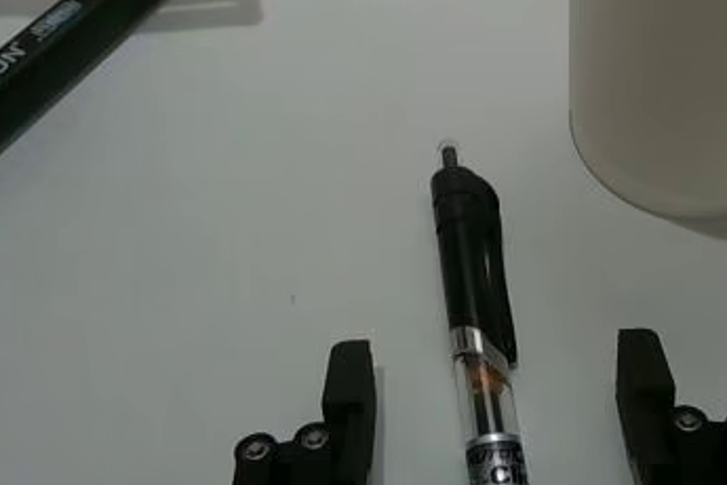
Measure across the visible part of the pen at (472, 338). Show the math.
True size ≈ 1.4 cm
Edge pixels: (449, 342), (512, 334)
Size in pixels = sqrt((512 - 449)^2 + (342 - 334)^2) = 64 px
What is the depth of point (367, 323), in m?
0.20
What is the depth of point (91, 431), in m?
0.18
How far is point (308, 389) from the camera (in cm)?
19.1
